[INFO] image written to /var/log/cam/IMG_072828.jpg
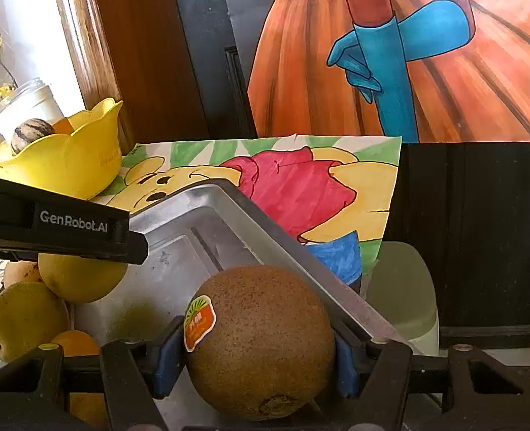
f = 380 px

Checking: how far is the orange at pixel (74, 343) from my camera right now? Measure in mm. 171
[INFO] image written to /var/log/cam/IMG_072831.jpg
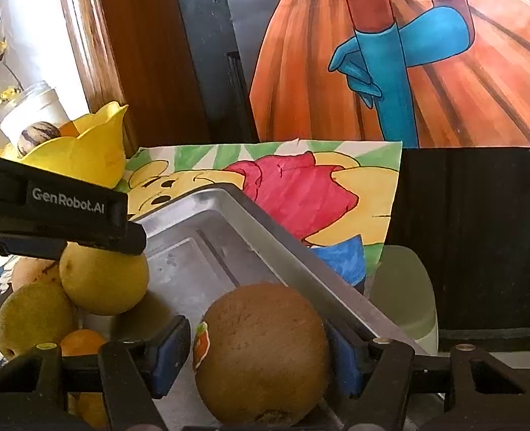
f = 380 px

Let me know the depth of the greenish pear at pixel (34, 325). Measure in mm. 179
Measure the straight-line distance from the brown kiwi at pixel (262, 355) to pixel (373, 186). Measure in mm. 262
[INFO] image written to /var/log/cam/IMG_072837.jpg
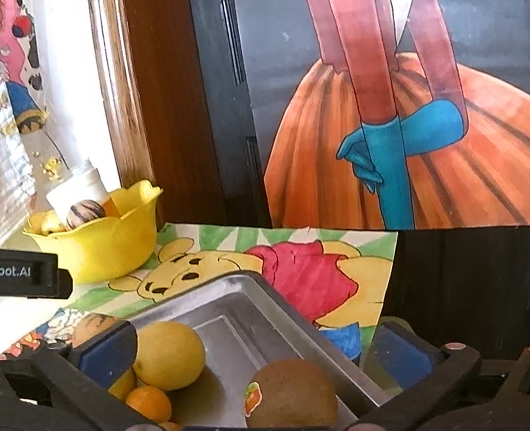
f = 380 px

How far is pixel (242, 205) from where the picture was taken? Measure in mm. 842
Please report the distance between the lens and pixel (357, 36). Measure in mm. 639
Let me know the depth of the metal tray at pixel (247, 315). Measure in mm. 348
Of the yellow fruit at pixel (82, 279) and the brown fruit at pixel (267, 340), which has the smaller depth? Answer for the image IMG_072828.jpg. brown fruit
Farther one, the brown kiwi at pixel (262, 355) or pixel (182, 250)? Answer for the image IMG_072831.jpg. pixel (182, 250)
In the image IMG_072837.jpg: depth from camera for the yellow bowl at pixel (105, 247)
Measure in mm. 451
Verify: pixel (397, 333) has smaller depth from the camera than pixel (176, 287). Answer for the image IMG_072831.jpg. Yes
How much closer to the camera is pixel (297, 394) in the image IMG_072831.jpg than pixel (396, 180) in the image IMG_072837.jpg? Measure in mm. 603
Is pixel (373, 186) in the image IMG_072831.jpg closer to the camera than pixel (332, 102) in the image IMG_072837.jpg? Yes
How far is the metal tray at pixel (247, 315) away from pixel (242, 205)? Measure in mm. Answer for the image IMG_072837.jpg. 508
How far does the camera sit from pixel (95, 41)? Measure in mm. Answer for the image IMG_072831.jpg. 487
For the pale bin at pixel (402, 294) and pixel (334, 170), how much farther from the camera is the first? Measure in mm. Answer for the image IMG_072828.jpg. 197
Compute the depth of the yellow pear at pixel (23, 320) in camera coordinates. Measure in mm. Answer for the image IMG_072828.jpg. 175
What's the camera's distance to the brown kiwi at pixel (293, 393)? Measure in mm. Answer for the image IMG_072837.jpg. 192
